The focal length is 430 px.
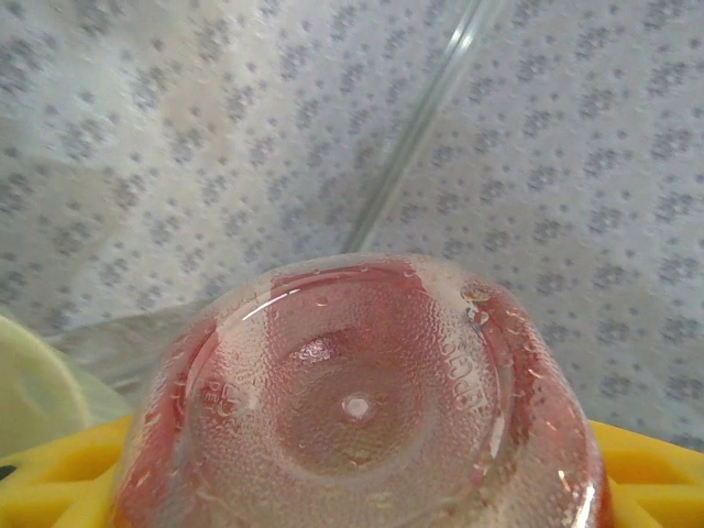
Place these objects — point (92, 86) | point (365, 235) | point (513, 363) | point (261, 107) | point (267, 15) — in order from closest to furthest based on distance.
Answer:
point (513, 363) < point (92, 86) < point (267, 15) < point (261, 107) < point (365, 235)

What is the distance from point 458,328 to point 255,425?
1.50 inches

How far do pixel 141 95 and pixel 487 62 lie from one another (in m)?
0.545

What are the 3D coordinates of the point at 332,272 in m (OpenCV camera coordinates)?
(-0.005, 0.002, 0.086)

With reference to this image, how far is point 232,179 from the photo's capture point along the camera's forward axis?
0.619 metres

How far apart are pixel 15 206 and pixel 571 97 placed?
73.6 cm

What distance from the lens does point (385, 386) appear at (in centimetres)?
7.5

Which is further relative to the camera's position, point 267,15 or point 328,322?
point 267,15

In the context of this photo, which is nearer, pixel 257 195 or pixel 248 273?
pixel 257 195

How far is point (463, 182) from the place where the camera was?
0.779 meters

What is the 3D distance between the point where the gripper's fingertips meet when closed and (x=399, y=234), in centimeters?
80.3

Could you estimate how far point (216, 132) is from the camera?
0.548m

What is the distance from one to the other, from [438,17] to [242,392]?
747mm

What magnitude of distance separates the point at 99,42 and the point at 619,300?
28.87 inches

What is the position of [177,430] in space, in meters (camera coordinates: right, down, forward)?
(-0.028, 0.026, 0.067)

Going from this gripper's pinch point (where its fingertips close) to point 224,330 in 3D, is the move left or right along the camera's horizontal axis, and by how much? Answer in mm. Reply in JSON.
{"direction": "left", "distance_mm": 25}

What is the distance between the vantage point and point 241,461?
0.216 ft

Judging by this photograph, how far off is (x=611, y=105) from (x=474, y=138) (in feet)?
0.693

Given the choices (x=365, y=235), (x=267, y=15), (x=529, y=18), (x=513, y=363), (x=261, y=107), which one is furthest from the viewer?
(x=365, y=235)

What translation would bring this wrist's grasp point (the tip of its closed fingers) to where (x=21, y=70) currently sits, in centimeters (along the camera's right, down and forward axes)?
(-29.4, -20.4, 28.0)

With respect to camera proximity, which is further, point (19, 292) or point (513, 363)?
point (19, 292)

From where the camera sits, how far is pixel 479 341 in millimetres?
75

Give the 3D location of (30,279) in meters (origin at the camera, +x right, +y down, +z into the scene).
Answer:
(-0.388, 0.018, 0.506)

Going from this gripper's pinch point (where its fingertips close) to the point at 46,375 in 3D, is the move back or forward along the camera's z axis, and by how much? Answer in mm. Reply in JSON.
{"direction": "forward", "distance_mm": 150}

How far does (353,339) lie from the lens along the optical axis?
3.16 inches

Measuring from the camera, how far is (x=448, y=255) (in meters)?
0.822

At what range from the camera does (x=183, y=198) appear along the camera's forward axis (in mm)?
580
